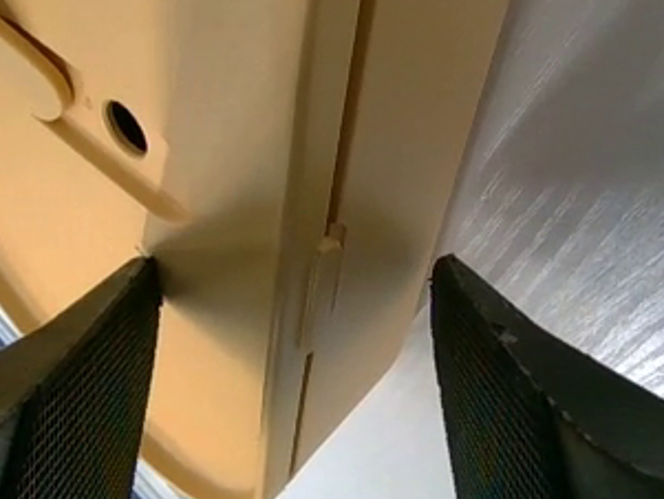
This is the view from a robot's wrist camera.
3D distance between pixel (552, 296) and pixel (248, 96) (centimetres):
8.1
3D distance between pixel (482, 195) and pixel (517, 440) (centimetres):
7.0
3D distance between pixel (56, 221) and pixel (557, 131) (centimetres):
9.3
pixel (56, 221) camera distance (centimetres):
16.3
